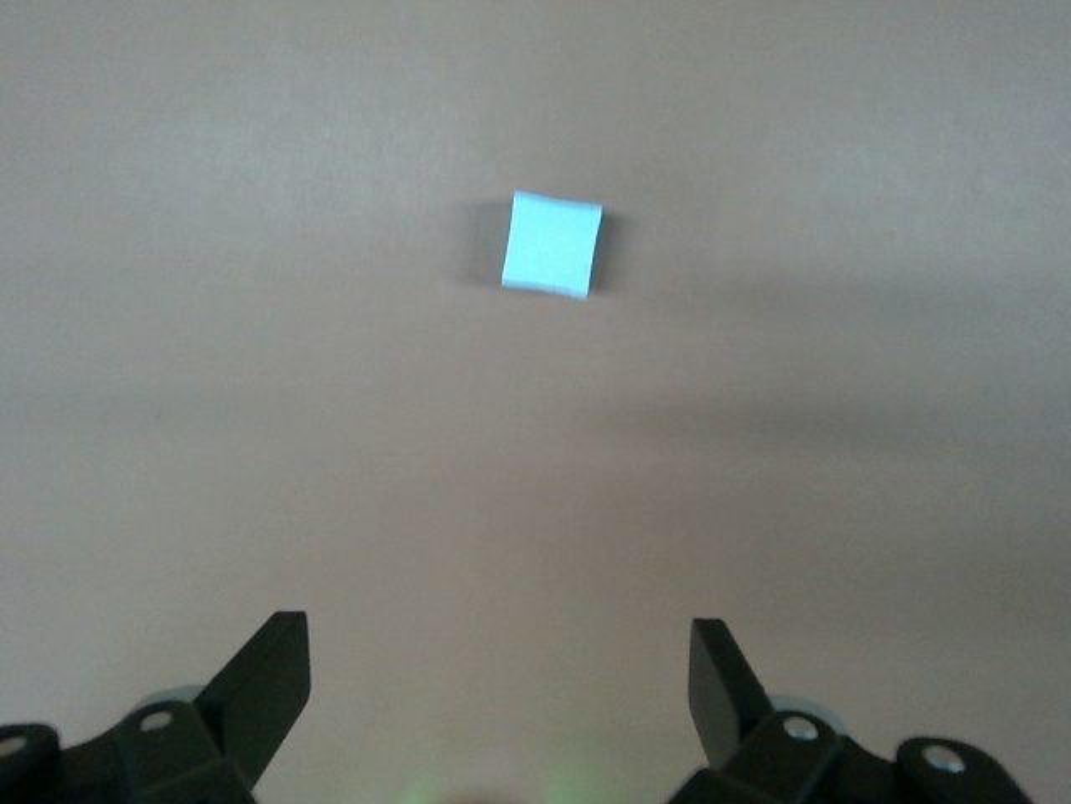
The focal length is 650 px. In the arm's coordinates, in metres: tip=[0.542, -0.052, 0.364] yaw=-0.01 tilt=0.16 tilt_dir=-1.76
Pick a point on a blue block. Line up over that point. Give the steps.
Blue block: pixel (553, 247)
Where the gripper would land: (540, 378)
Error right in the picture ≈ 0.013 m
Error up in the picture ≈ 0.101 m
Picture right, in the arm's axes = (cos(yaw), sin(yaw)) = (cos(-0.01), sin(-0.01)) = (1.000, -0.010)
Picture up, in the arm's axes = (-sin(yaw), cos(yaw)) = (0.010, 1.000)
Move = error right × picture right + error up × picture up = 0.013 × (1.000, -0.010) + 0.101 × (0.010, 1.000) = (0.014, 0.101) m
New position = tip + move = (0.542, -0.052) + (0.014, 0.101) = (0.556, 0.049) m
Length of the move = √(0.014² + 0.101²) = 0.102 m
Lined up to begin with (within 0.02 m)? 0.102 ≥ 0.02, so no
